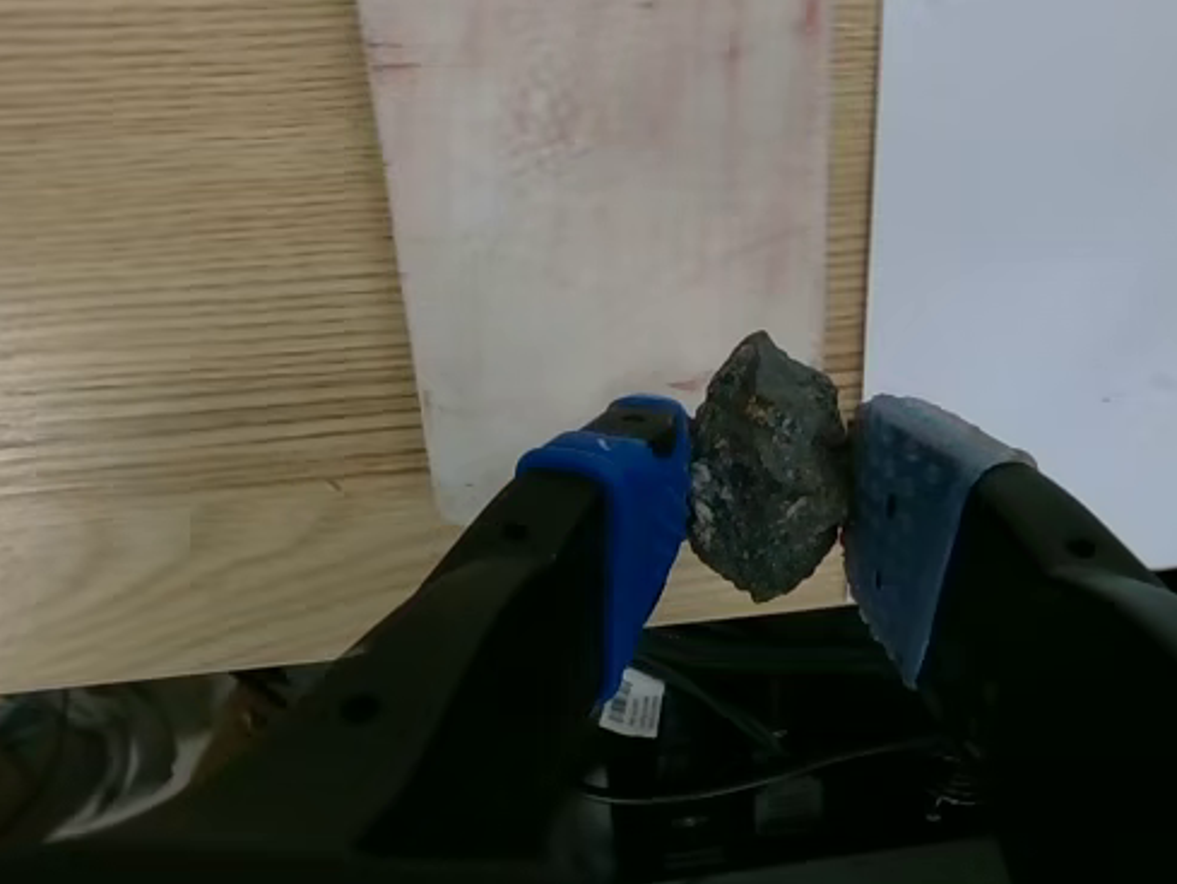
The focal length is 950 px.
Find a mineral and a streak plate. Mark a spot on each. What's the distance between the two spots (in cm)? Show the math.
Mineral: at (766, 458), depth ≈ 12.8 cm
Streak plate: at (607, 148), depth ≈ 12.6 cm
Gap in the image plane ≈ 4.7 cm
Depth gap = 12.8 - 12.6 = 0.2 cm
Straight-line distance = √(gap in the image plane² + depth gap²) = √(4.7² + 0.2²) = 4.7 cm
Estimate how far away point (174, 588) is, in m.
0.155
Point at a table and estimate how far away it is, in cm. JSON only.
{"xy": [126, 193], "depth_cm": 13.0}
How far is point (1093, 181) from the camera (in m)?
0.152
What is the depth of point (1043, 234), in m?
0.154
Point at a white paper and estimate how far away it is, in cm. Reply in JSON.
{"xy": [1134, 148], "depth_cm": 15.1}
